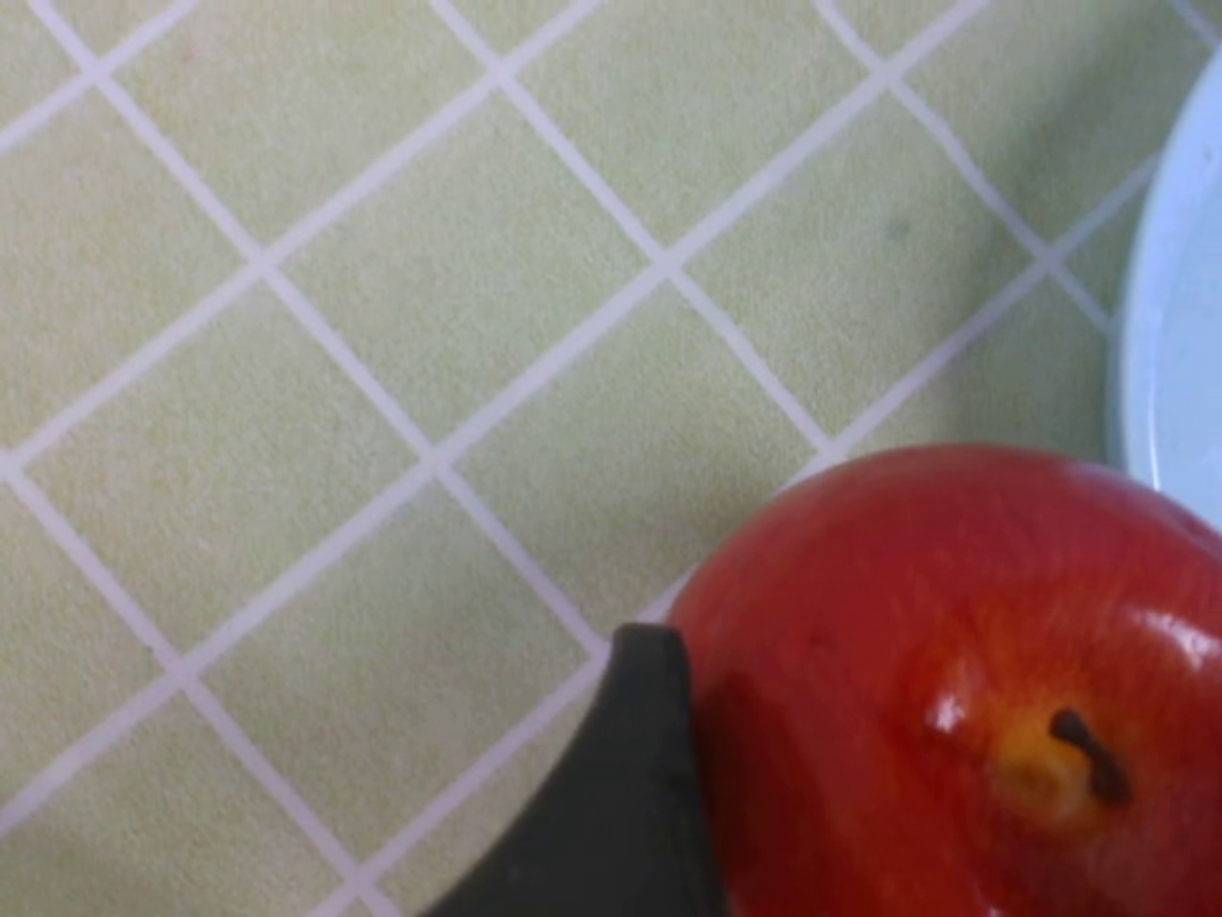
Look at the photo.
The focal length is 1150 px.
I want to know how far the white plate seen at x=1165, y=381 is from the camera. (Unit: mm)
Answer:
about 182 mm
